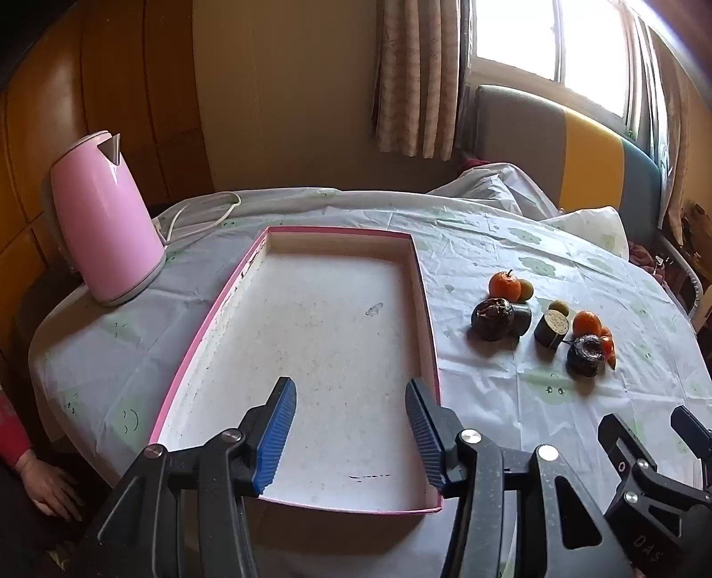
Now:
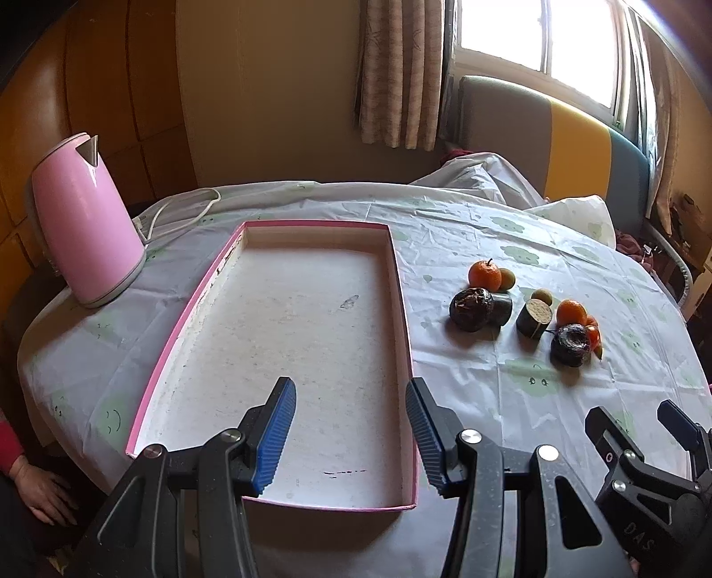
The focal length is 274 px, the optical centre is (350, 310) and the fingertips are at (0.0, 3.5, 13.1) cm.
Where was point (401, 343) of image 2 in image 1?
[426, 351]
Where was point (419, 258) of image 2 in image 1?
[440, 267]
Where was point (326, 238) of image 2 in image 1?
[350, 246]
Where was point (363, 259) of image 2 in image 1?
[387, 268]
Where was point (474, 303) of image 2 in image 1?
[495, 313]
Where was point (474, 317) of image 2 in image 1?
[495, 326]
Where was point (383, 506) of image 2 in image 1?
[405, 509]
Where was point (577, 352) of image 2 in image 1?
[593, 362]
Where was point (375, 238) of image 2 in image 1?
[398, 246]
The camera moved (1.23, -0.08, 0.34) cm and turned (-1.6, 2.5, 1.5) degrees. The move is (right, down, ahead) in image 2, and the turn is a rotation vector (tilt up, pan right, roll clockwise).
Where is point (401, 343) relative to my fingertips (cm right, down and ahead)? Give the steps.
Match in image 1: (426, 351)
Lens distortion: too large to triangulate
Depth by eye: about 20.8 cm
Right of the camera: about 4.0 cm
Down from the camera: about 2.6 cm
From the fingertips = (right, down, depth) - fingertips = (4.0, 2.6, 20.8) - (0.0, 3.5, 13.1) = (4.0, -0.9, 7.7) cm
If I closed now, would that point be between the fingertips? no
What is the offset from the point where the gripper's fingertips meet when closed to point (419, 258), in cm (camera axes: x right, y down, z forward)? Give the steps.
Match in image 1: (440, 267)
Lens distortion: small
Without the rotation = (440, 267) rotated by (1.6, -2.5, -1.5) degrees = (426, 258)
Shift in x = 426 - 419 = 7 px, too small to triangulate
Depth by eye: about 32.4 cm
Right of the camera: about 8.5 cm
Down from the camera: about -6.4 cm
From the fingertips = (right, down, depth) - fingertips = (8.5, -6.4, 32.4) - (0.0, 3.5, 13.1) = (8.5, -9.9, 19.3) cm
If I closed now, would that point be between the fingertips? no
